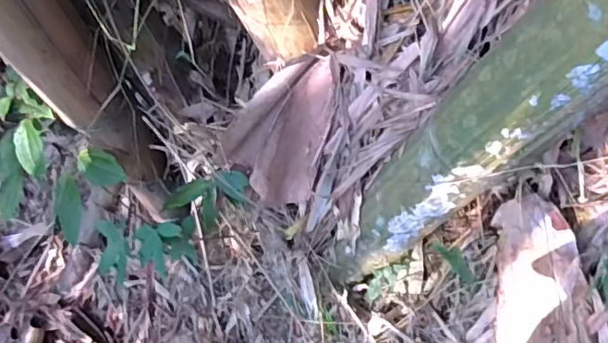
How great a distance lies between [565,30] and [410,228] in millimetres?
441

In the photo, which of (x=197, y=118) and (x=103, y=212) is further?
(x=103, y=212)

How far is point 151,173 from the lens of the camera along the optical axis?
4.388ft

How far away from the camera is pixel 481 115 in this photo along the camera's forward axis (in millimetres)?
684

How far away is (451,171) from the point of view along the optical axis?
76.8cm

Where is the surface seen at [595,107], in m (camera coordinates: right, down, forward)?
(0.327, -0.071, 0.610)

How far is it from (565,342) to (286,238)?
0.530 meters

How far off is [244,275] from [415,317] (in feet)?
1.452

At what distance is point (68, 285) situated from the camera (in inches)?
84.05

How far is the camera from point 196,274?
1590mm

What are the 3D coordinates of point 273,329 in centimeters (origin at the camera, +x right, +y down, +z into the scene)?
(-7.2, 38.4, 132.3)

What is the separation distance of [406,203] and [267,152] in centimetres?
28.1

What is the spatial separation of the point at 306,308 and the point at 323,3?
59.7 centimetres

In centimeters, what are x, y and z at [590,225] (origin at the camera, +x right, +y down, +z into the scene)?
(48.0, 9.0, 90.0)

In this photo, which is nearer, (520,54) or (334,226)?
(520,54)

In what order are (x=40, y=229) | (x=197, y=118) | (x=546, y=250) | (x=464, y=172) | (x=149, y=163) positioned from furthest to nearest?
(x=40, y=229), (x=149, y=163), (x=197, y=118), (x=546, y=250), (x=464, y=172)

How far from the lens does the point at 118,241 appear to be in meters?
1.940

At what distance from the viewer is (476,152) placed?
2.346ft

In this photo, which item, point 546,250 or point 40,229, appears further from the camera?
point 40,229

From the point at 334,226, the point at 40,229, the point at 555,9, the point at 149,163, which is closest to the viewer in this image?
the point at 555,9

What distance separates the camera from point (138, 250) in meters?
1.884

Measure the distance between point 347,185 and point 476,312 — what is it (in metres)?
0.354

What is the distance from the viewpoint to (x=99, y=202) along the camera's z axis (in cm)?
191.3
